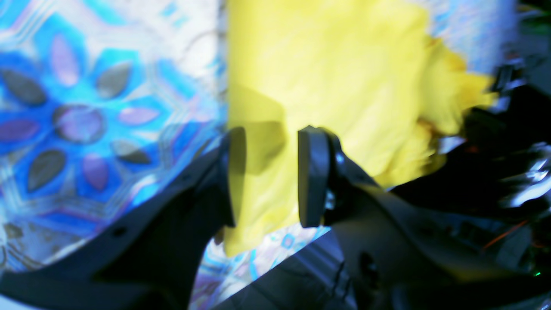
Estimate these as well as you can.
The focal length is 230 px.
Depth order question: does pixel (58, 150) come after pixel (432, 234) going away from the camera?
Yes.
From the camera's viewpoint, is pixel (17, 240) closer in than pixel (246, 280)?
Yes.
Estimate depth: pixel (109, 217). Give it in centimetres. Round it. Number only.
11
